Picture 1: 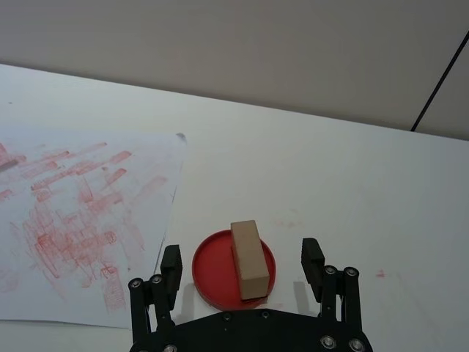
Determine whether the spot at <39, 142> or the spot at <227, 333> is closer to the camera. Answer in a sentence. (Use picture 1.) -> Of the spot at <39, 142> and the spot at <227, 333>, the lower depth value goes to the spot at <227, 333>.
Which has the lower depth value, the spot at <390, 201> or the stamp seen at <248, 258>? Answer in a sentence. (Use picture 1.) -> In the comparison between the spot at <390, 201> and the stamp seen at <248, 258>, the closer to the camera is the stamp seen at <248, 258>.
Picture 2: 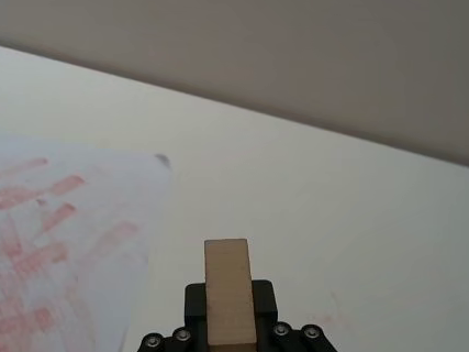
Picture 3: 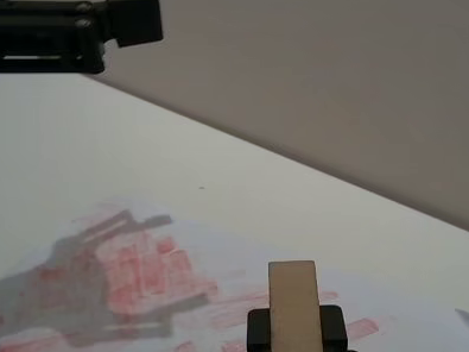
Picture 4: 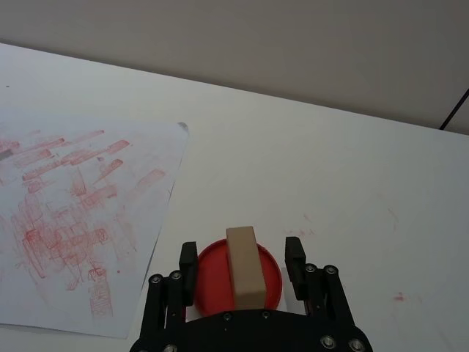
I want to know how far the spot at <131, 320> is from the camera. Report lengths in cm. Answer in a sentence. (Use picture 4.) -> The range from the camera to the spot at <131, 320> is 18.6 cm.
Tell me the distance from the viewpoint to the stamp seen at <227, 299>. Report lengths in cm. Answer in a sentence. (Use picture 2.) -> Relative to the camera, the stamp seen at <227, 299> sits at a depth of 15.8 cm.
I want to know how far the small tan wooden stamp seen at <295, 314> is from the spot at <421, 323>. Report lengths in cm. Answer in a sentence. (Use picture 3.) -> In the real scene, the small tan wooden stamp seen at <295, 314> and the spot at <421, 323> are separated by 16.2 cm, point to point.
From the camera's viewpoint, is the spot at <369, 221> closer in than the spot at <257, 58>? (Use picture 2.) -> yes
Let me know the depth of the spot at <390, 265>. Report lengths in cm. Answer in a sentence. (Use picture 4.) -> The camera is separated from the spot at <390, 265> by 22.0 cm.
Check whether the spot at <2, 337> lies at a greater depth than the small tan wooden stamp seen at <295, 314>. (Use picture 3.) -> yes
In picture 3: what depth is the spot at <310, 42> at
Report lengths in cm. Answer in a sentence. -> In camera coordinates, the spot at <310, 42> has a depth of 39.8 cm.
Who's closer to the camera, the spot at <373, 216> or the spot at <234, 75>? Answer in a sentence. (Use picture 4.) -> Of the two, the spot at <373, 216> and the spot at <234, 75>, the one nearest the camera is the spot at <373, 216>.
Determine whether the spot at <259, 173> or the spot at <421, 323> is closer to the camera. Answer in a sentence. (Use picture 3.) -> From the camera's viewpoint, the closer of the spot at <259, 173> and the spot at <421, 323> is the spot at <421, 323>.
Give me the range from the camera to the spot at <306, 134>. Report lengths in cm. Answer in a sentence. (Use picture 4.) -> The picture puts the spot at <306, 134> at a depth of 31.1 cm.
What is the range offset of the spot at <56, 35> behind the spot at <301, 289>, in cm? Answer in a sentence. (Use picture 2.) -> The spot at <56, 35> is more remote from the camera than the spot at <301, 289> by 15.4 cm.
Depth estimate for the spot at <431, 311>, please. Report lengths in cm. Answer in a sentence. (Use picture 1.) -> The picture puts the spot at <431, 311> at a depth of 21.2 cm.
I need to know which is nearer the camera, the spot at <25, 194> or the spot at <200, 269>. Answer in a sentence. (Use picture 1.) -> Between the spot at <25, 194> and the spot at <200, 269>, the one closer to the camera is the spot at <200, 269>.
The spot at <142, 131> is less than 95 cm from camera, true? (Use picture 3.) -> yes
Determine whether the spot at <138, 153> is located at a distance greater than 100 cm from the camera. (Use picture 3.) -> no
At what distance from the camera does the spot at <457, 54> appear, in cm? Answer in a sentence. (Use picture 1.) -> The picture puts the spot at <457, 54> at a depth of 29.3 cm.
